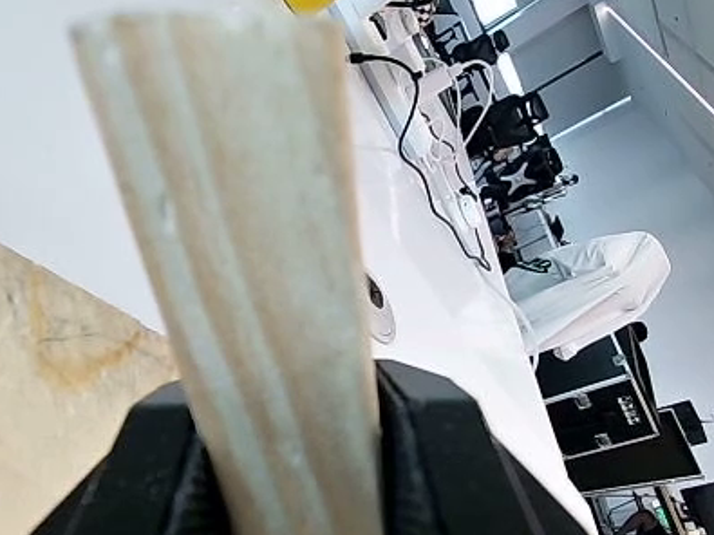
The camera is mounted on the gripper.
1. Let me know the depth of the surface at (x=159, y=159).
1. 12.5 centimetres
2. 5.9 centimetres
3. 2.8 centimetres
2.
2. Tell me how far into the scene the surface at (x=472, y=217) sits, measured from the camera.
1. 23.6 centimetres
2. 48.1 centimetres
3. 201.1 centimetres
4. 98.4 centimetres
4.
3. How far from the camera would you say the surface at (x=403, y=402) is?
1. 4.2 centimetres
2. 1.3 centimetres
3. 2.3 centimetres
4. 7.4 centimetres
4.
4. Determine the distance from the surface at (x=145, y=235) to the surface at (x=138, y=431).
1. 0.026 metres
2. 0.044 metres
1.
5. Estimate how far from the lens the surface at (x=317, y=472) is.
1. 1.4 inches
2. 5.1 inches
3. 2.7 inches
3.
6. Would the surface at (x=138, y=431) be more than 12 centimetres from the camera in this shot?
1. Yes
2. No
2.
